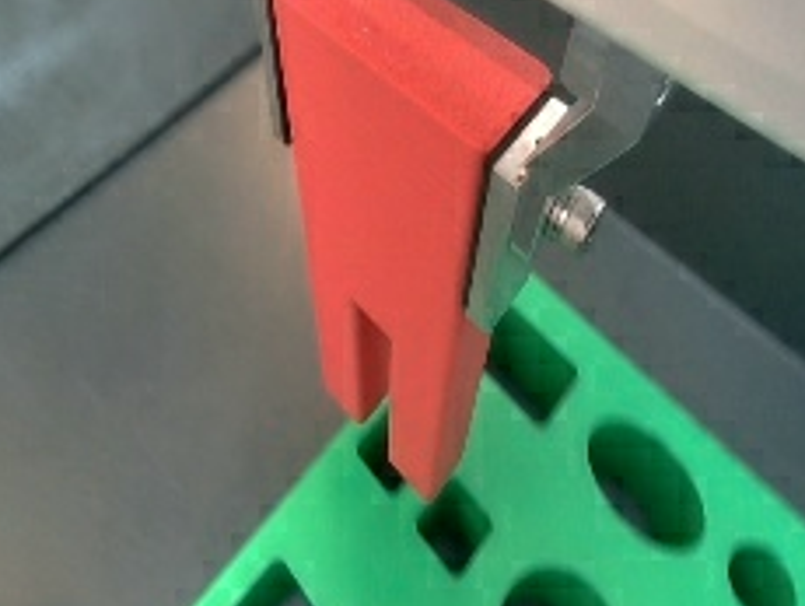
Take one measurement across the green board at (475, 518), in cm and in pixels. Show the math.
Real size ≈ 23.3 cm
Edge pixels: (271, 518), (796, 518)
Size in the image = 796 - 271 = 525 px
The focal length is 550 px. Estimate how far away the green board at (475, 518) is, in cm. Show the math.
Distance = focal length × real size / size in the image = 550 × 23.3 / 525 = 24.4 cm
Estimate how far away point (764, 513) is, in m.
0.240
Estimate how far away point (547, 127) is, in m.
0.101
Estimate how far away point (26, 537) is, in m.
0.299
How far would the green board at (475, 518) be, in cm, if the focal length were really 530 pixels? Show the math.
Distance = focal length × real size / size in the image = 530 × 23.3 / 525 = 23.5 cm
